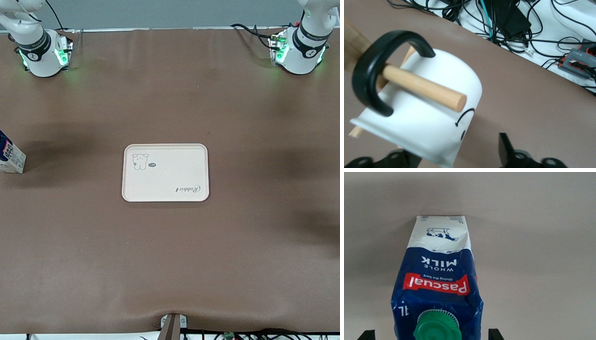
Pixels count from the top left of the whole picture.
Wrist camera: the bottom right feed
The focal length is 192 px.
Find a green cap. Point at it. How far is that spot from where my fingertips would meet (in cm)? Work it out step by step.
Where the fingertips would meet: at (432, 332), depth ≈ 16.4 cm
Green cap: at (437, 332), depth ≈ 13.4 cm
Forward = object depth − fingertip depth = 13.4 − 16.4 = -3.0 cm
Right of the fingertips ≈ 0.6 cm
Down from the fingertips ≈ -1.1 cm
Straight-line distance = √(forward² + right² + down²) = √((-3.0)² + 0.6² + (-1.1)²) = 3.3 cm
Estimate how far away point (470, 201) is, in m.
0.294
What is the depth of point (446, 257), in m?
0.193
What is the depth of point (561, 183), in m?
0.285
